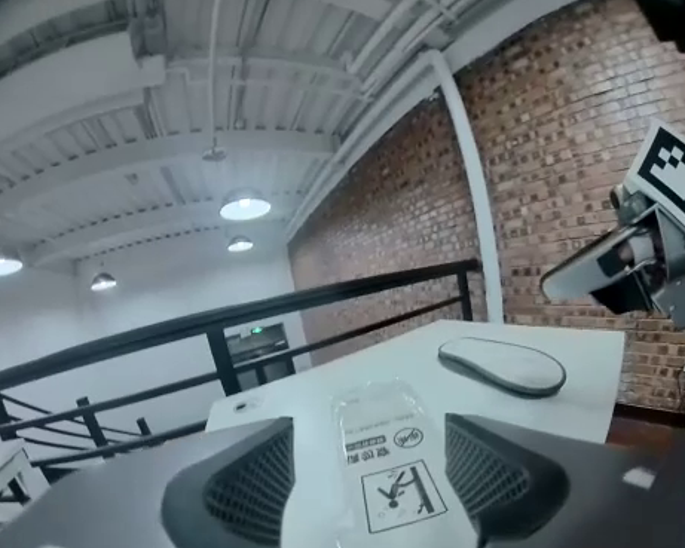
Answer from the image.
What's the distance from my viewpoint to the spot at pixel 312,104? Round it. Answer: 2.3 metres.
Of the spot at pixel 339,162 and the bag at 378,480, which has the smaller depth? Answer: The bag at 378,480.
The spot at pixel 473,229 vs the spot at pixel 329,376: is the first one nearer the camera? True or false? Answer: False.
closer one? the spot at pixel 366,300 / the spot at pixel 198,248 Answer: The spot at pixel 366,300.
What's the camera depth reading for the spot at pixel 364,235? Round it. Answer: 2.7 metres.
